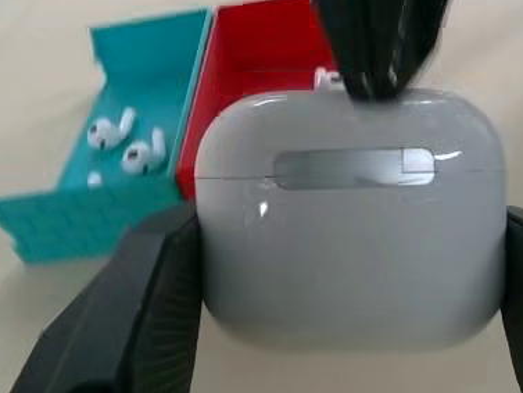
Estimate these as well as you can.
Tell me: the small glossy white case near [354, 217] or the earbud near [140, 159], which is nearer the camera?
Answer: small glossy white case
